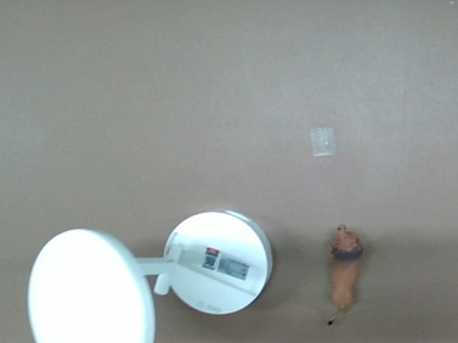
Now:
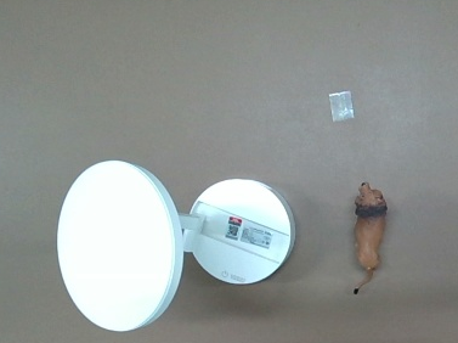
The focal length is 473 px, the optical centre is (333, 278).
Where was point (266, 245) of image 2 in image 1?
[243, 276]
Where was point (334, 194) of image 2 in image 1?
[312, 227]
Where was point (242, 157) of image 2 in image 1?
[221, 186]
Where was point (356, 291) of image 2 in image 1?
[330, 322]
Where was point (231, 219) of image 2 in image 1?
[208, 250]
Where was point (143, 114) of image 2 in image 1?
[121, 138]
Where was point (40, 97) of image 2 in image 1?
[14, 115]
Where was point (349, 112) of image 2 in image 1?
[330, 148]
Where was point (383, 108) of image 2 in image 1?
[364, 146]
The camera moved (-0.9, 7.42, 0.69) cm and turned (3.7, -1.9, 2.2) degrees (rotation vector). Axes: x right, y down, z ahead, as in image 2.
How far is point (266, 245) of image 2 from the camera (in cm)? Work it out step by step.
In image 1: (243, 276)
Lens distortion: small
With the camera's turn undone = (243, 276) rotated by (-3.7, 1.9, -2.2) degrees = (260, 310)
Shift in y = 310 − 245 = 65 px
Pixels from centre = 310 − 278 = 32 px
Depth = (focal length × move down − pixels from centre × move ahead) / shift = (473 × 7.42 − 32 × 0.69) / 65 = (3509.66 − 22.08) / 65 = 3487.58 / 65 = 53.7 cm
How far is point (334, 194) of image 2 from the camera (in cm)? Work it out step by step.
In image 1: (312, 227)
Lens distortion: small
With the camera's turn undone = (312, 227) rotated by (-3.7, 1.9, -2.2) degrees = (326, 258)
Shift in y = 258 − 194 = 64 px
Pixels from centre = 258 − 278 = -20 px
Depth = (focal length × move down − pixels from centre × move ahead) / shift = (473 × 7.42 − (-20) × 0.69) / 64 = (3509.66 − (-13.8)) / 64 = 3523.46 / 64 = 55.1 cm
